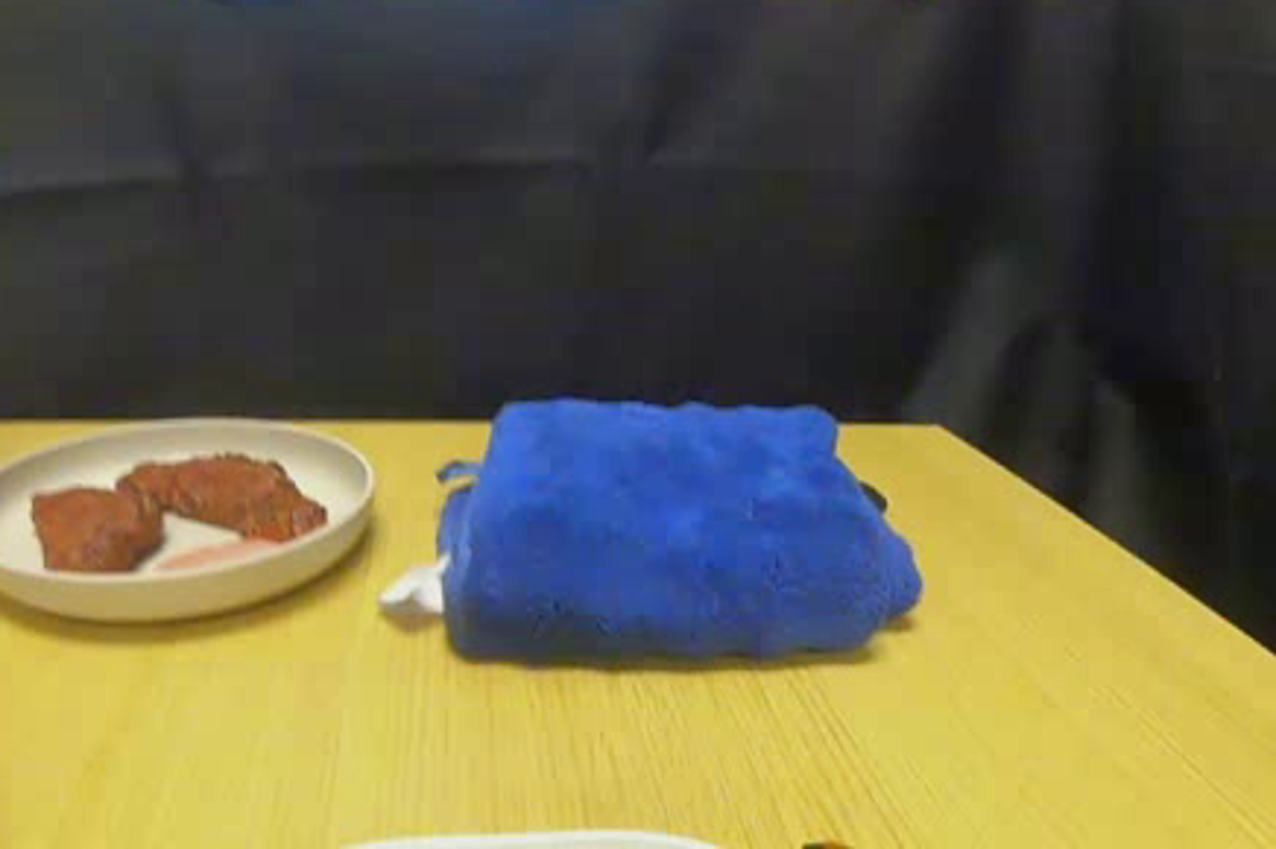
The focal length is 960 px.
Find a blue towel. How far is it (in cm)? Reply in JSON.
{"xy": [662, 528], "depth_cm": 37.2}
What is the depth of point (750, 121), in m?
0.710
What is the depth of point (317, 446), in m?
0.536
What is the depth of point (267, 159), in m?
0.674
